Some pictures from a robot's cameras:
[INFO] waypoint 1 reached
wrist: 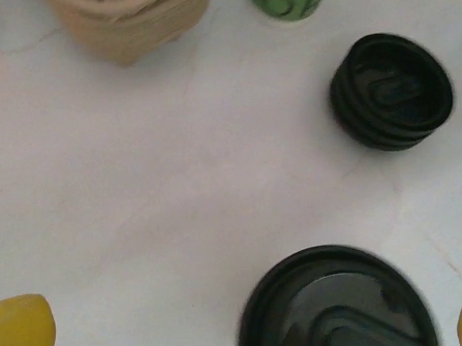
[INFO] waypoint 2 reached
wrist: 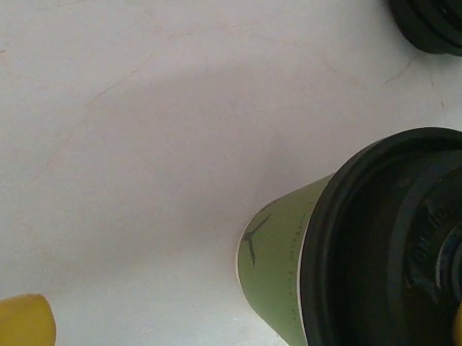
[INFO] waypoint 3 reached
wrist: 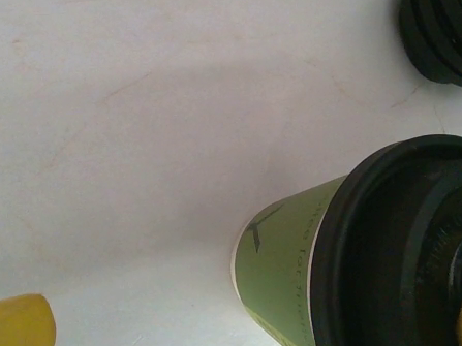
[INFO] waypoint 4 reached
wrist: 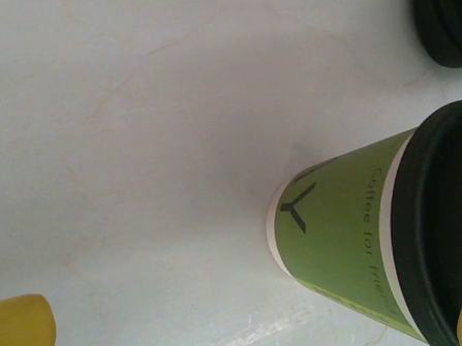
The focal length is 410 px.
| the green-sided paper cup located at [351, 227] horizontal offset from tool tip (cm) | 3.2 right |
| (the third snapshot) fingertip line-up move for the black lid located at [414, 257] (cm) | 3.5 right and 1.5 up |
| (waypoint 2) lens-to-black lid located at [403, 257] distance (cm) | 9.0 |
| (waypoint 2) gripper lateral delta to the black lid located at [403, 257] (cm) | 3.3 right |
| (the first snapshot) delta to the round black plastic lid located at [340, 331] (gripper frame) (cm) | 3.4 right, 5.7 down and 4.7 forward |
